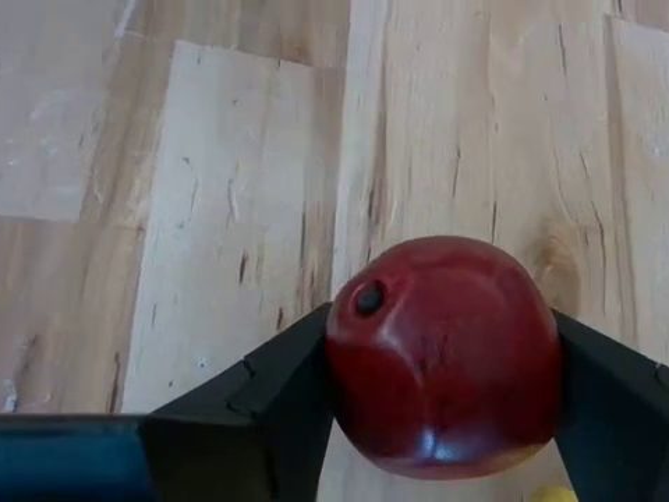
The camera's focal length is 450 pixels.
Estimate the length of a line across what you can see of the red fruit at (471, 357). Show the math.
Actual size: about 4.4 cm
Endpoints: (328, 357), (560, 357)
Apparent size = 560 - 328 = 232 px
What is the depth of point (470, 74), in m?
0.138
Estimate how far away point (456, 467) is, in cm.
7.8
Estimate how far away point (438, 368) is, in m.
0.076
